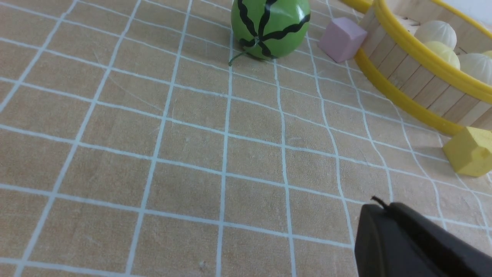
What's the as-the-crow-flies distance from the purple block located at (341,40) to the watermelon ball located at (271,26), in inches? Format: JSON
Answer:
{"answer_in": 4.9}
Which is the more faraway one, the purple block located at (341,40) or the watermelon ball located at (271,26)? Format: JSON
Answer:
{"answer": "purple block"}
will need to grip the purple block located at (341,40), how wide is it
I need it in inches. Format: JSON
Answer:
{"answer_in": 1.8}
